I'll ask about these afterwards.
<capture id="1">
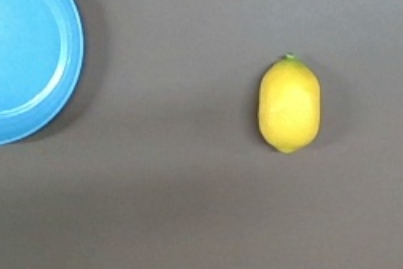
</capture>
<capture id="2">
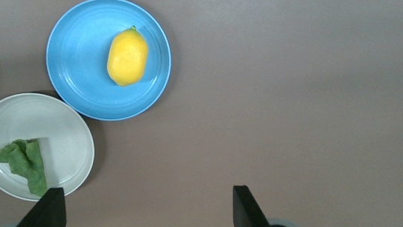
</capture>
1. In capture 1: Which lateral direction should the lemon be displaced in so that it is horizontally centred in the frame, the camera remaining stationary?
left
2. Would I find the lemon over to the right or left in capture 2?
left
